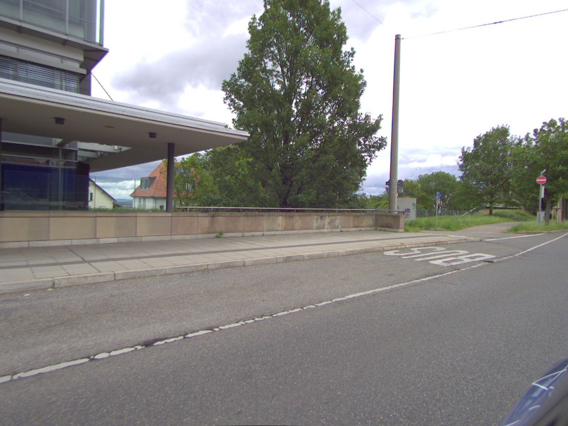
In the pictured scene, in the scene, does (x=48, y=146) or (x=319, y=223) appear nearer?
(x=48, y=146)

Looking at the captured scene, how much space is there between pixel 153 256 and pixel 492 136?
57.5 meters

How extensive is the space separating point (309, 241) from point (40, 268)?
8031 millimetres

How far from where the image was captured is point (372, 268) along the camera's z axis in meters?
8.92

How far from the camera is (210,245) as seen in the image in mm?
10371

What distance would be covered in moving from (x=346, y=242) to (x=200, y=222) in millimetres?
5145

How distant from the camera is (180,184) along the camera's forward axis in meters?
37.6

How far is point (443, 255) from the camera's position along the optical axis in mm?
11772

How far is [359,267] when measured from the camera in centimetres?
888

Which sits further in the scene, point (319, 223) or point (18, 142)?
point (319, 223)

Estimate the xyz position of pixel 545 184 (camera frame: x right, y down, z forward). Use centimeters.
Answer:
(2129, -229, 3026)

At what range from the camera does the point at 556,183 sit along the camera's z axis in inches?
1189

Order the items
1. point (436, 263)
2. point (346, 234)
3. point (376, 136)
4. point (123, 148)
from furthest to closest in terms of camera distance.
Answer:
point (376, 136), point (346, 234), point (123, 148), point (436, 263)

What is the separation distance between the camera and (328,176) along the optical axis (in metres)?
22.0

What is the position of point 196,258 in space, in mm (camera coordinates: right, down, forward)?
(-2031, 1028, 8068)

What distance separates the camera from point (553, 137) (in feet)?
109

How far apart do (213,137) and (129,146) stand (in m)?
4.65

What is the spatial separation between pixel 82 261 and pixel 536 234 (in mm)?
25437

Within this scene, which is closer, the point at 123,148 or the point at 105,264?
the point at 105,264

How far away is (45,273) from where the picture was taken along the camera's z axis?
236 inches

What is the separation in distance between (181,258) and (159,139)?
15.7ft

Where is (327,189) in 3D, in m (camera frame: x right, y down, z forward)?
(2.82, -1.46, 23.25)

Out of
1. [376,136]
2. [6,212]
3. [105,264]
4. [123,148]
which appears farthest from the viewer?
[376,136]
